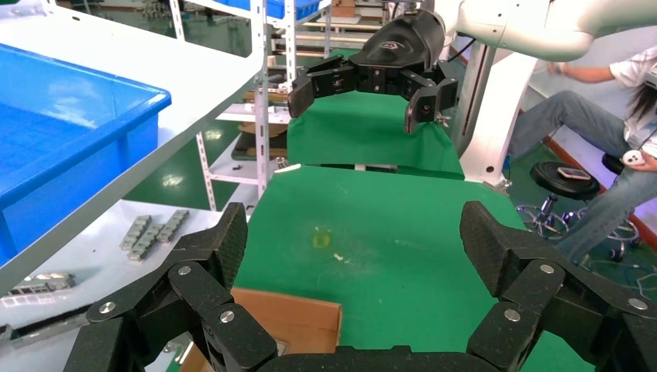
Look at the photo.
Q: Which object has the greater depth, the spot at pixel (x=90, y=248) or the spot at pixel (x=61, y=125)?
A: The spot at pixel (x=90, y=248).
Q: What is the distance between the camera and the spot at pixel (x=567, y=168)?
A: 1895 mm.
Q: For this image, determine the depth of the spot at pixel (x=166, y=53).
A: 661 mm.
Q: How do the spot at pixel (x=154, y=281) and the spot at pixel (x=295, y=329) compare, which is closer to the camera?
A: The spot at pixel (x=154, y=281).
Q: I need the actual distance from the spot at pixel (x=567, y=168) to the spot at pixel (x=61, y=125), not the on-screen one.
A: 2242 mm.
